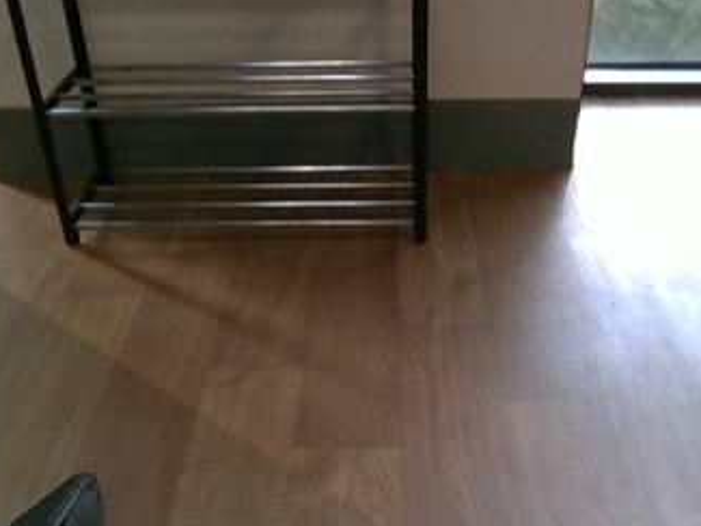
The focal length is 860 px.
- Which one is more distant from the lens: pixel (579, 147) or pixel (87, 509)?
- I'd go with pixel (579, 147).
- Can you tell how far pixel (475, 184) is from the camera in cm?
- The depth is 134.0 centimetres.
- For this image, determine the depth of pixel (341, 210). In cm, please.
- Its depth is about 126.5 centimetres.
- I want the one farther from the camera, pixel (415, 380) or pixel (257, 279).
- Pixel (257, 279) is further.
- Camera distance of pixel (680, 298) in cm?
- 102.4 centimetres from the camera.
